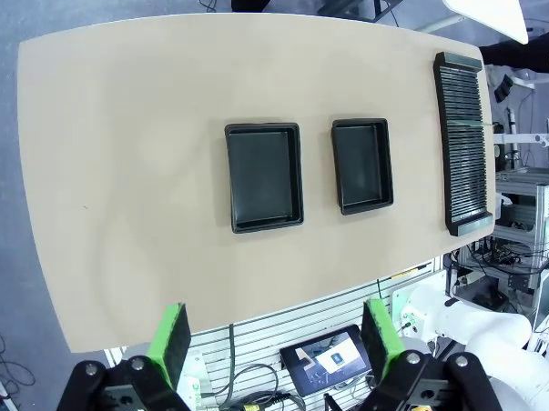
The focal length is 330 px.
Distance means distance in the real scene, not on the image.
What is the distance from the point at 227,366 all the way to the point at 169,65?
2.343 feet

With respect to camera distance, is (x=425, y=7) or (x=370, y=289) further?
(x=425, y=7)

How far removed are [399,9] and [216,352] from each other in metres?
2.14

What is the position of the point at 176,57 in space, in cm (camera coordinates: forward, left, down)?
(52.2, 17.4, -26.2)

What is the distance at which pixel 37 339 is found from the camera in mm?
1232

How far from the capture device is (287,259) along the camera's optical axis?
647 millimetres

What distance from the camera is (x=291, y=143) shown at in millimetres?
601

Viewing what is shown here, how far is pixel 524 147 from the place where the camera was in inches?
93.98

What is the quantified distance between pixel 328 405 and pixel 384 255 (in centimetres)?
49.0

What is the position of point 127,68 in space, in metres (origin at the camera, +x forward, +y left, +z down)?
(0.494, 0.255, -0.237)

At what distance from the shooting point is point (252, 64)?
1.875 ft

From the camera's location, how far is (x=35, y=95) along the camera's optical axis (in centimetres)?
43.9

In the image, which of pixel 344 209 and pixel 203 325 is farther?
pixel 344 209

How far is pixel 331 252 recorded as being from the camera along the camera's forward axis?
683mm

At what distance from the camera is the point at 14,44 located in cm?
101.1

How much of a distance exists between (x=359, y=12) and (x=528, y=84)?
80.72 inches

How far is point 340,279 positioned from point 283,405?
0.47 meters

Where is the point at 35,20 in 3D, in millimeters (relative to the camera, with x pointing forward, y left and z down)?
(1025, 1085, -845)

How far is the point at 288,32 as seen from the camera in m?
0.59

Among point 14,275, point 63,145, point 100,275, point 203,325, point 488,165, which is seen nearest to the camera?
point 63,145

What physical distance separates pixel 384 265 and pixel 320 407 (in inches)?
21.47

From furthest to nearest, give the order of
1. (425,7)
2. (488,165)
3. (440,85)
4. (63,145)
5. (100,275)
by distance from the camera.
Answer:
1. (425,7)
2. (488,165)
3. (440,85)
4. (100,275)
5. (63,145)
